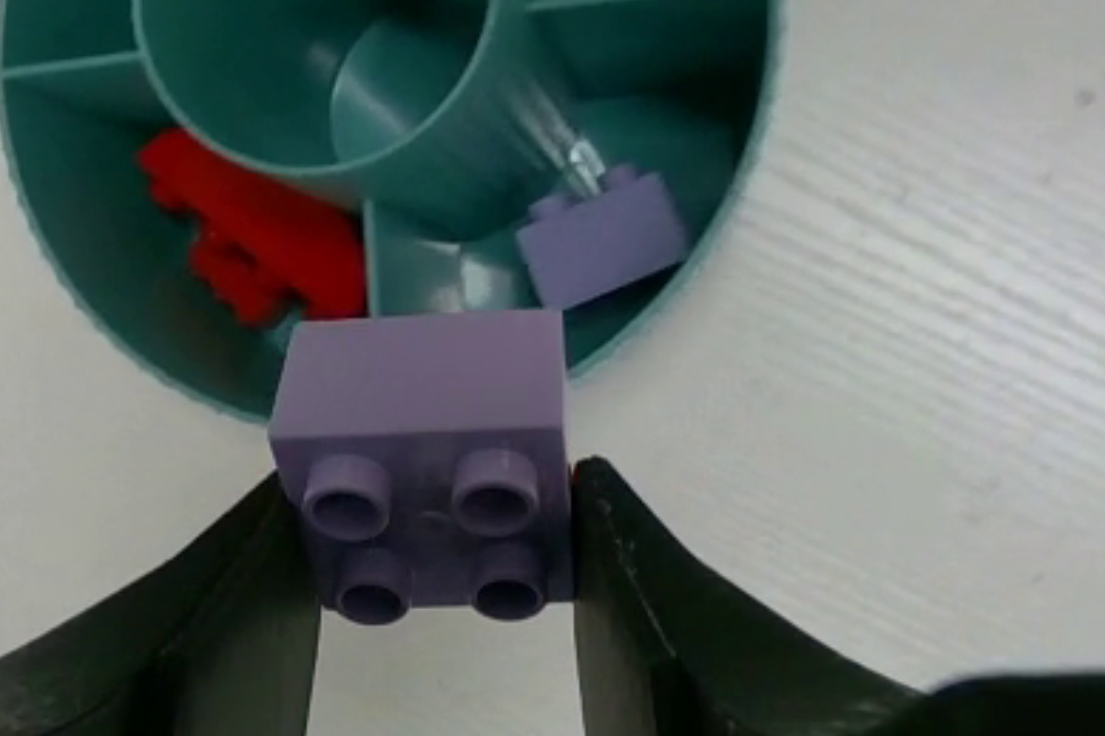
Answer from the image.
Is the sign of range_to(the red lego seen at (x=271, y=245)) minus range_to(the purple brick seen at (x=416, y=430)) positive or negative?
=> positive
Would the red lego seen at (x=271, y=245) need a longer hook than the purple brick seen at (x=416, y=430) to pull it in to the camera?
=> yes
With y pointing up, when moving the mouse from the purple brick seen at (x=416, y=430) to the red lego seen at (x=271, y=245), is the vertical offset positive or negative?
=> positive
